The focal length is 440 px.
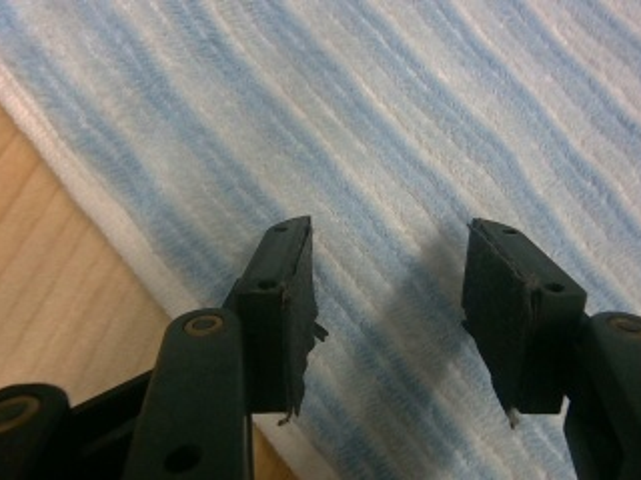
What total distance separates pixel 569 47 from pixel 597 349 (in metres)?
0.12

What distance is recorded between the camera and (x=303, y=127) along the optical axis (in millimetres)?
134

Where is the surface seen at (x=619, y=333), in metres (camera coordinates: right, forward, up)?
(0.047, 0.065, -0.015)

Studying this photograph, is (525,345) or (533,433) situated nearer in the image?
(525,345)

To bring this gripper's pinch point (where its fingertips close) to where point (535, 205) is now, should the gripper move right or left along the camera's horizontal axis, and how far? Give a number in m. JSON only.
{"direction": "right", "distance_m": 0.050}

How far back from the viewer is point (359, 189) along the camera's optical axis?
132 millimetres

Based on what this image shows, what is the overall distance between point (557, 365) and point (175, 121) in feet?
0.39

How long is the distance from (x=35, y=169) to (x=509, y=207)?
0.14 m

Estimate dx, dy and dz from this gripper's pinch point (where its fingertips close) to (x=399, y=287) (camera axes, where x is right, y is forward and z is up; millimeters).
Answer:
(6, 16, -6)

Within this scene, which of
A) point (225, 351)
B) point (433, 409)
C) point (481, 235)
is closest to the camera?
point (225, 351)

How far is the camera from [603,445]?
0.195 ft

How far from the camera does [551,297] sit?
2.74 inches

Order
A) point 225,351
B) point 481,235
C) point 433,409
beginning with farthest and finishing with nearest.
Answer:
point 433,409, point 481,235, point 225,351

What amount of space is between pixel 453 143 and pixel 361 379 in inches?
3.06

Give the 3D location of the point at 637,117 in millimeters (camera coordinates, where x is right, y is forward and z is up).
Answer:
(106, 137, 41)

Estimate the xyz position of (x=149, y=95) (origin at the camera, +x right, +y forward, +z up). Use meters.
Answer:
(-0.051, 0.135, 0.044)

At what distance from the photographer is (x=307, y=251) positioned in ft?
0.31

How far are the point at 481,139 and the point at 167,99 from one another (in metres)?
0.10

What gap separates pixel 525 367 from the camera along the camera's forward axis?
0.07 meters

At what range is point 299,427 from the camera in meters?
0.12

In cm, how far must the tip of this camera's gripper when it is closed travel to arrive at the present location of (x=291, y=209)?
3.6

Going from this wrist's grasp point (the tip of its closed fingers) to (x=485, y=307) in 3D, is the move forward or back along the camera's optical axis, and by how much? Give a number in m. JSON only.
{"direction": "back", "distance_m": 0.024}

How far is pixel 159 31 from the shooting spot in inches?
5.41

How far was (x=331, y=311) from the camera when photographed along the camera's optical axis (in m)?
0.13

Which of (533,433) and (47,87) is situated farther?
(47,87)

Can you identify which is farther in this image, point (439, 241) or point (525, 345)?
point (439, 241)

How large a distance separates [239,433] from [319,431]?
0.08 meters
